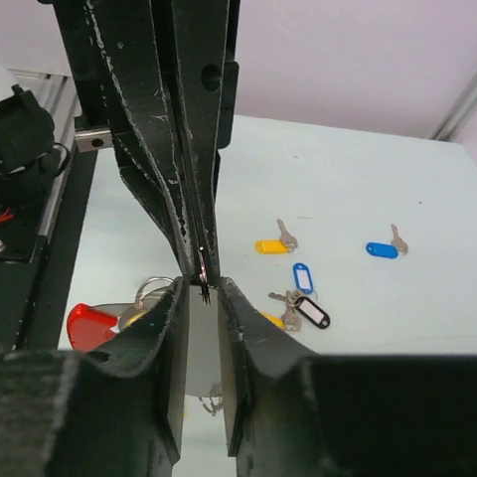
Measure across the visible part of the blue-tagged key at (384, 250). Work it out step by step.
Actual size ≈ 5.0 cm
Edge pixels: (365, 248), (398, 252)
Size in pixels = √((398 - 365)² + (252 - 248)²) = 33 px
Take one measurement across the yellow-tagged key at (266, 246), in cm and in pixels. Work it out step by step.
Actual size ≈ 4.2 cm
Edge pixels: (255, 246), (285, 246)
Size in pixels = 285 - 255 = 30 px
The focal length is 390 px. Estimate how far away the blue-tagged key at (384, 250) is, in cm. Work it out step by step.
Distance = focal length × actual size / size in pixels = 390 × 5.0 / 33 = 59.1 cm
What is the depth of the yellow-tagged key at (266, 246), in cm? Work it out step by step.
Distance = focal length × actual size / size in pixels = 390 × 4.2 / 30 = 54.6 cm
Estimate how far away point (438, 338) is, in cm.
48.4
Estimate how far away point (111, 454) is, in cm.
5.3
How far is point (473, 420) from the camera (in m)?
0.031
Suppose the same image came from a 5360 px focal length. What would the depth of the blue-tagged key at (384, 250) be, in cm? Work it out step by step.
Distance = focal length × actual size / size in pixels = 5360 × 5.0 / 33 = 812.1 cm
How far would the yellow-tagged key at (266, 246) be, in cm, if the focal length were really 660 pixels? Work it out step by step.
Distance = focal length × actual size / size in pixels = 660 × 4.2 / 30 = 92.4 cm
